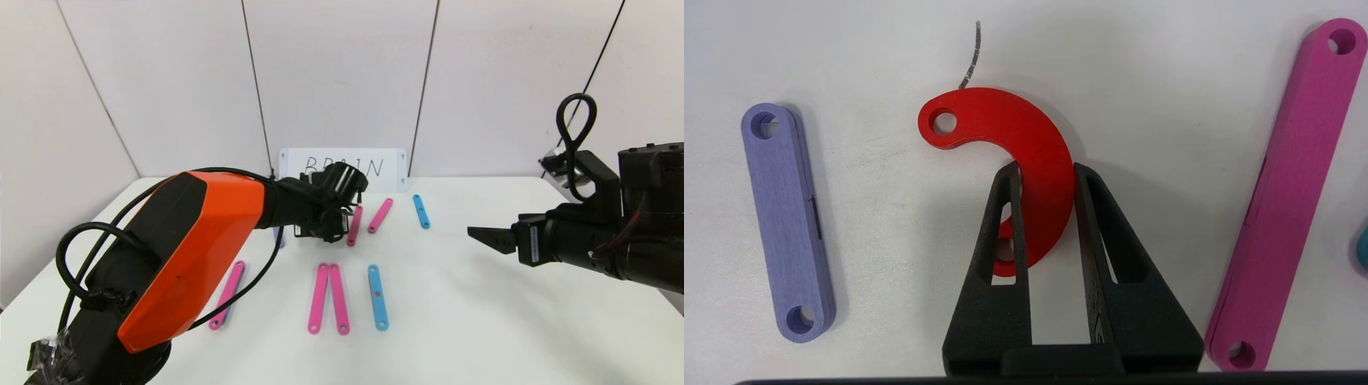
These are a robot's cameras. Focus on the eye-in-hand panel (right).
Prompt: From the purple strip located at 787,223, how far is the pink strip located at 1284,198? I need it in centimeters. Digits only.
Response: 17.3

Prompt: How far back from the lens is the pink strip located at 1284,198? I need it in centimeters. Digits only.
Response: 11.5

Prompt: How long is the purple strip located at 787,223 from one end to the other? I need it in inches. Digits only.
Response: 3.4

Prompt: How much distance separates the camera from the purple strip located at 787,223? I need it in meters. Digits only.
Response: 0.123

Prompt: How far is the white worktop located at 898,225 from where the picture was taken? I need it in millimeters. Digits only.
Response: 128

